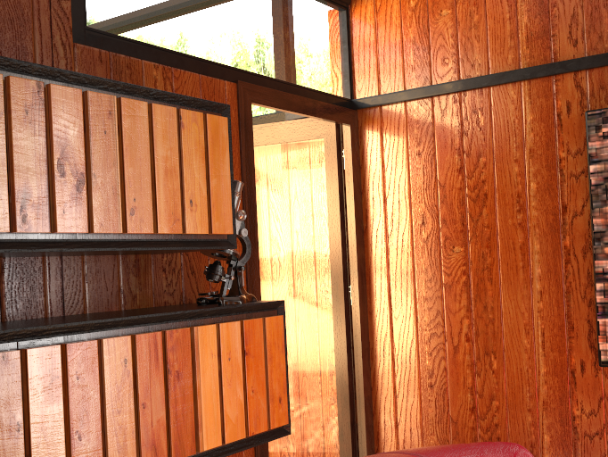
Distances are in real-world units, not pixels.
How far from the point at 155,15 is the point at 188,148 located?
2.06 feet

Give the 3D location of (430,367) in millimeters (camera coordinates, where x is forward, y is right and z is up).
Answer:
(3052, 493, -542)

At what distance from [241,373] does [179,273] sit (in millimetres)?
434

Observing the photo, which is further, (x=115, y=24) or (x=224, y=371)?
(x=115, y=24)

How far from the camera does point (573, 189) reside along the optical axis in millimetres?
2733

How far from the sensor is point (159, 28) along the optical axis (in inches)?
95.4

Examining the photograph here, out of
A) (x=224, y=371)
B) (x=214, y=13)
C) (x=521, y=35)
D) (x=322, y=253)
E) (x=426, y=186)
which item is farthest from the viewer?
(x=322, y=253)

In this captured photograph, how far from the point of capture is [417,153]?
310cm

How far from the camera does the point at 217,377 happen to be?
2.02 metres

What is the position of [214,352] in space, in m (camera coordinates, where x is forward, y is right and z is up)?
(2.02, -0.23, -0.31)

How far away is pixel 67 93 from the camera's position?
171 cm

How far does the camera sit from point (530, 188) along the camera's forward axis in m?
2.82

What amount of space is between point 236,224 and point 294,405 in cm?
128

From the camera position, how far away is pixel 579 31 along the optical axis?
273 centimetres

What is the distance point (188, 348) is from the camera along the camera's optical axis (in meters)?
1.94

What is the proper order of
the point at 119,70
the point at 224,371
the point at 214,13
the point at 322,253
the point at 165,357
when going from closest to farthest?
the point at 165,357 < the point at 224,371 < the point at 119,70 < the point at 214,13 < the point at 322,253

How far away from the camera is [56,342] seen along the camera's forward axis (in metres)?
1.68

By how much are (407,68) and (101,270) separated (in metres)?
1.55

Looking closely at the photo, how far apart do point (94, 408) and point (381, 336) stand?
5.45 ft

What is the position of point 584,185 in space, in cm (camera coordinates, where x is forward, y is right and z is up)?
(271, 98, 15)

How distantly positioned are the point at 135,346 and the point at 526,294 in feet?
5.13

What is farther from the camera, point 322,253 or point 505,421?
point 322,253

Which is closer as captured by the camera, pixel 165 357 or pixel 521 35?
pixel 165 357
